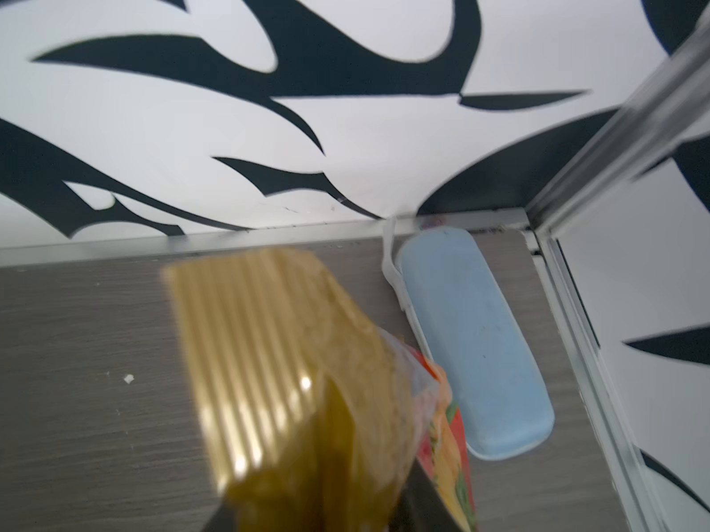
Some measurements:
> From the camera, how far is pixel (175, 405)? Report lengths in centimetres.
roughly 23.5 centimetres
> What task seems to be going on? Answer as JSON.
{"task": "holding a shiny wrapper"}
> What's the depth to the light blue case at (468, 345)? Report lengths in centimetres.
roughly 23.7 centimetres
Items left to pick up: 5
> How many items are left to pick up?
5 items
> Please compare pixel (81, 460) and pixel (324, 21) and say which is nearer to the camera.
pixel (324, 21)
> Q: distance between the light blue case at (468, 345) and pixel (324, 21)? Report lengths in centimetres.
roughly 22.9 centimetres
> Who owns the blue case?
Can't tell from the photo
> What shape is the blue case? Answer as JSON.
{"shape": "rounded rectangle"}
